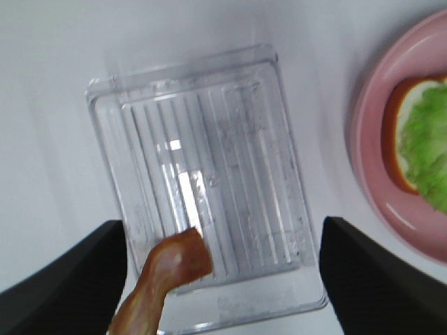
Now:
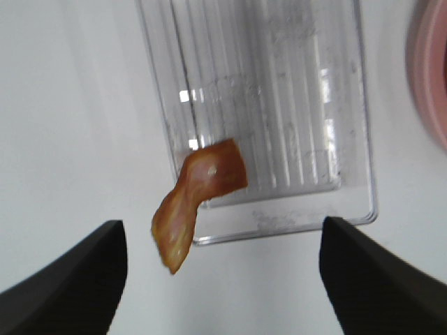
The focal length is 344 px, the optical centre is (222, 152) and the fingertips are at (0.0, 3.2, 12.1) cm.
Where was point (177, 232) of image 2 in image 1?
[136, 333]
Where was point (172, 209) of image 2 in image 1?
[131, 311]
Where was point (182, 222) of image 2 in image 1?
[144, 320]
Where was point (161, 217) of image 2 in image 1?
[119, 322]
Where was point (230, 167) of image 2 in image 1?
[194, 254]
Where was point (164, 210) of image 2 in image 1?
[122, 314]
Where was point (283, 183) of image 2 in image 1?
[246, 267]
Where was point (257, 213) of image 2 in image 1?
[221, 300]
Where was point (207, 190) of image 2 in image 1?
[173, 279]
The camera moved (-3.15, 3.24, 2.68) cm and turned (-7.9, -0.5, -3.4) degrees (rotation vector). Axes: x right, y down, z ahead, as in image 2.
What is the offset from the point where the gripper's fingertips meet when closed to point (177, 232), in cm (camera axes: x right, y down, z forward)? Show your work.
Same point in image 1: (136, 333)
Lens distortion: small
Without the rotation = (136, 333) rotated by (7.9, 0.5, 3.4) degrees = (135, 271)
Parallax in x = 135 - 177 = -42 px
Pixels from centre = 135 - 222 = -87 px
Depth = (focal length * move right - pixels from centre * move ahead) / parallax = (344 * (-3.15) - (-87) * 2.68) / (-42) = (-1083.6 - (-233.16)) / (-42) = -850.44 / (-42) = 20.2 cm
Right of the camera = (x - centre x) * depth / focal length = (177 - 222) * 20.2 / 344 = -2.6 cm
Down from the camera = (y - centre y) * depth / focal length = (232 - 152) * 20.2 / 344 = 4.7 cm
Offset = (right, down, depth) - fingertips = (-2.6, 4.7, 20.2) - (0.0, 3.2, 12.1) = (-2.6, 1.5, 8.1) cm
Between the fingers? no
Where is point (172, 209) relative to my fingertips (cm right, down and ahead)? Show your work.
Same point in image 1: (131, 311)
Lens distortion: small
Without the rotation = (131, 311) rotated by (7.9, 0.5, 3.4) degrees = (131, 251)
Parallax in y = 251 - 209 = 42 px
Pixels from centre = 251 - 152 = 99 px
Depth = (focal length * move down - pixels from centre * move ahead) / parallax = (344 * 3.24 - 99 * 2.68) / 42 = (1114.56 - 265.32) / 42 = 849.24 / 42 = 20.2 cm
Right of the camera = (x - centre x) * depth / focal length = (172 - 222) * 20.2 / 344 = -2.9 cm
Down from the camera = (y - centre y) * depth / focal length = (209 - 152) * 20.2 / 344 = 3.3 cm
Offset = (right, down, depth) - fingertips = (-2.9, 3.3, 20.2) - (0.0, 3.2, 12.1) = (-2.9, 0.1, 8.1) cm
Between the fingers? no
